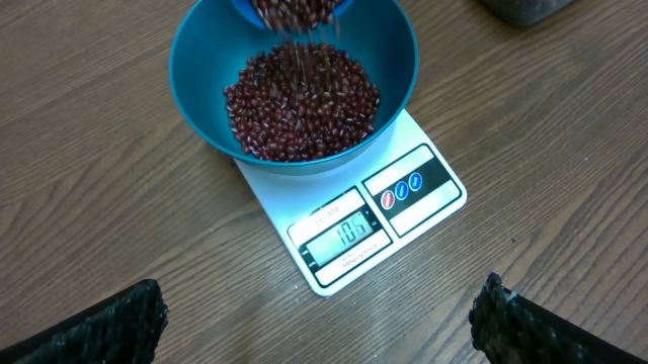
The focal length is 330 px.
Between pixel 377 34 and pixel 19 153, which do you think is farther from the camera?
pixel 19 153

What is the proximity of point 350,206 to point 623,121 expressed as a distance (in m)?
0.28

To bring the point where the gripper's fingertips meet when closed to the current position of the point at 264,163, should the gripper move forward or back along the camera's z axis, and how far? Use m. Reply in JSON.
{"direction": "forward", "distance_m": 0.099}

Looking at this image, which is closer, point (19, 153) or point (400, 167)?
point (400, 167)

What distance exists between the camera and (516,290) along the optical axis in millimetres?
264

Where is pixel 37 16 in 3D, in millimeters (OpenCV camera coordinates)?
(-325, -188, 369)

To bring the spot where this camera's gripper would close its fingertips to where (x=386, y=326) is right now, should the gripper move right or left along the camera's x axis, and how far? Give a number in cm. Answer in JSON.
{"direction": "right", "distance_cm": 4.9}

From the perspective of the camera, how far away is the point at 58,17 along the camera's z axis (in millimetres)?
368

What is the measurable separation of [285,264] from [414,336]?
11.7 cm

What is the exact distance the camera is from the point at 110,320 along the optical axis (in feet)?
0.24

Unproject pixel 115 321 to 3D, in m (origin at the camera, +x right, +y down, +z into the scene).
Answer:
(-0.048, 0.032, 0.074)

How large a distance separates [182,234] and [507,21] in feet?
1.30

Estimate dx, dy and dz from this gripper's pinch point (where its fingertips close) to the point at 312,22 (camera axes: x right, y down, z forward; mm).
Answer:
(-7, -130, 102)

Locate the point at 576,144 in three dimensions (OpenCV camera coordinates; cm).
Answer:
(23.6, -3.7, 30.6)

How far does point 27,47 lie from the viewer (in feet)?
1.17

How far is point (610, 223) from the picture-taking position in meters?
0.28

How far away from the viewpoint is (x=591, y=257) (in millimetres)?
272

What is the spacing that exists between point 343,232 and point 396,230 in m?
0.04

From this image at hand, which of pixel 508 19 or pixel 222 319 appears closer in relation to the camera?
pixel 222 319

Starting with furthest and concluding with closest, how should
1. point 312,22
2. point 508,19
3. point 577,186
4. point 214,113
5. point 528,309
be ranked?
point 508,19, point 577,186, point 214,113, point 312,22, point 528,309

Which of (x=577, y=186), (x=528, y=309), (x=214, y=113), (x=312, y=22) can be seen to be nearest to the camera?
(x=528, y=309)

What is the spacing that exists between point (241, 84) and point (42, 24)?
0.28 m

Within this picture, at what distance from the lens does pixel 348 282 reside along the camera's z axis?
0.26 m

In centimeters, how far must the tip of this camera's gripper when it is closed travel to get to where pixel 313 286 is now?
16.6

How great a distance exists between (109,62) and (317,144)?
261 millimetres

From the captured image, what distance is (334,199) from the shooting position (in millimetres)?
271

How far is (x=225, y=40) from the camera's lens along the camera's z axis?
26.7cm
